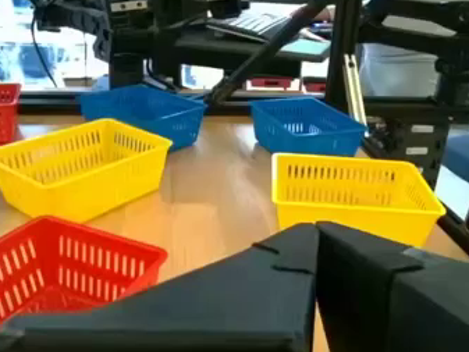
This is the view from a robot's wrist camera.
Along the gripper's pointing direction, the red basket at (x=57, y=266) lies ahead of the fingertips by 0.20 m.
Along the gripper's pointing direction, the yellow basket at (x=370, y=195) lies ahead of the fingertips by 0.37 m.
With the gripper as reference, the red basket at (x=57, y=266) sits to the left.
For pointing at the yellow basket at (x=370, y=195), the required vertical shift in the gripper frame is down.
